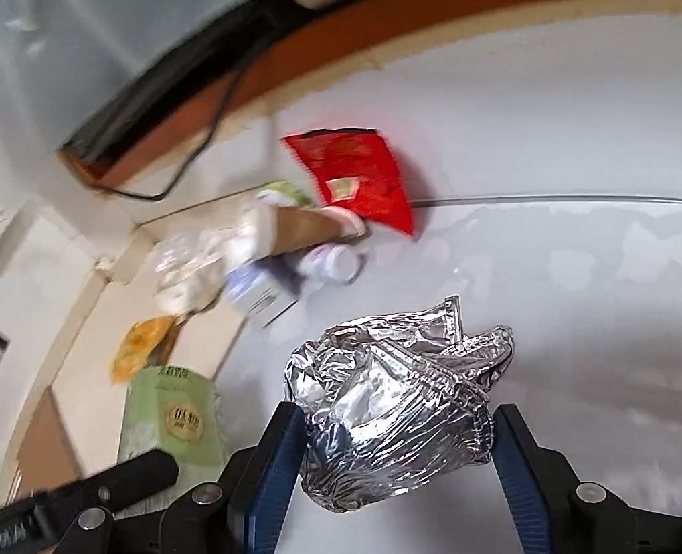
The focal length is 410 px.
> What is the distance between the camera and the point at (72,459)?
0.423 meters
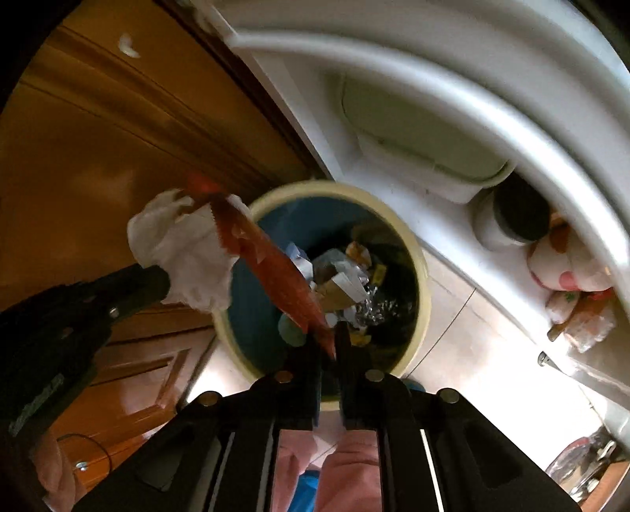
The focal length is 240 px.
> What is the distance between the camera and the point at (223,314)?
0.291 meters
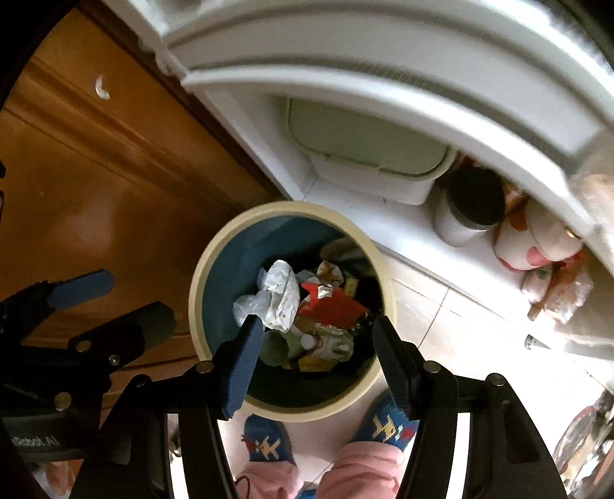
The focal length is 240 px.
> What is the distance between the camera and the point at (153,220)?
0.253 meters
